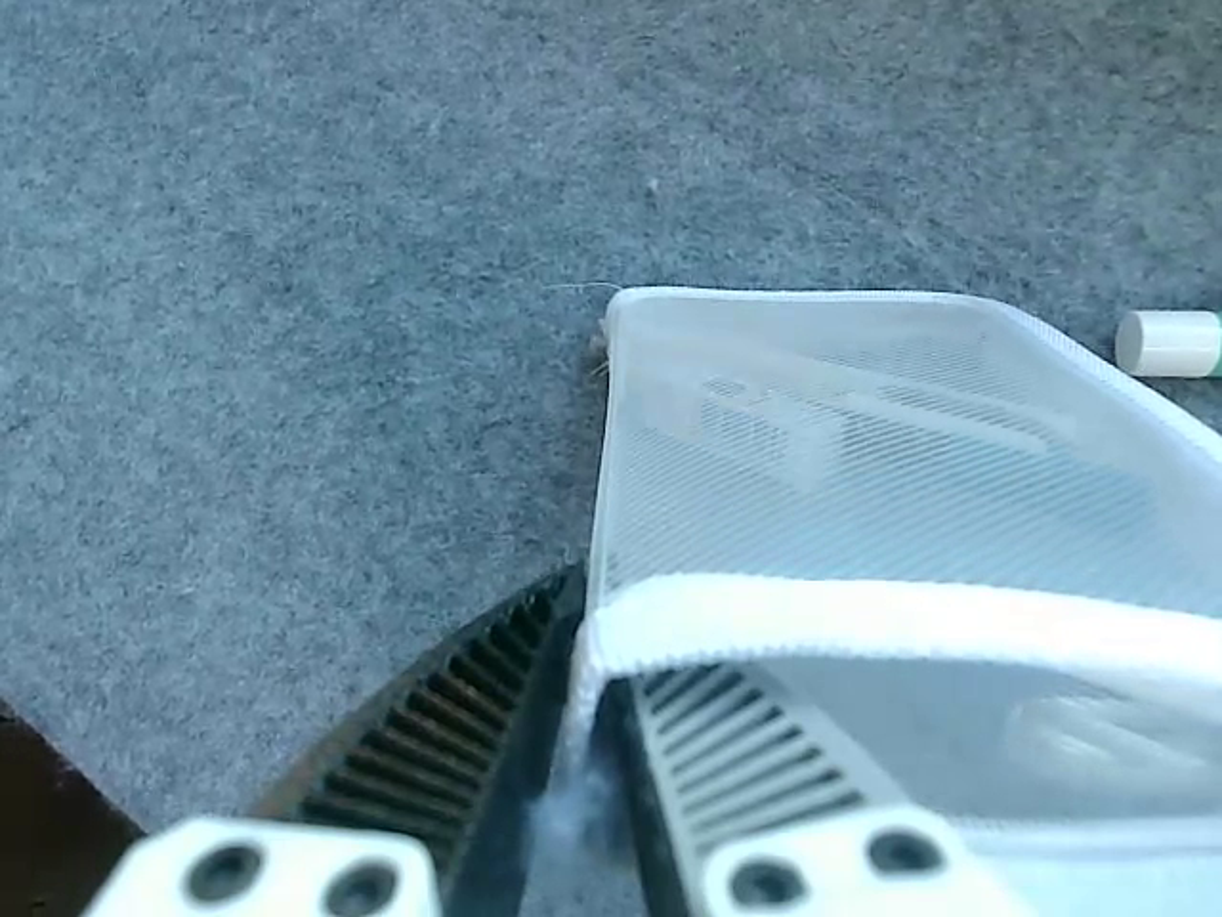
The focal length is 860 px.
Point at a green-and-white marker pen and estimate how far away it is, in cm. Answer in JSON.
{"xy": [1156, 342], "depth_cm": 25.6}
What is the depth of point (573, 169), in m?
0.311
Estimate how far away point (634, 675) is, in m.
0.102
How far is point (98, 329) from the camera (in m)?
0.317
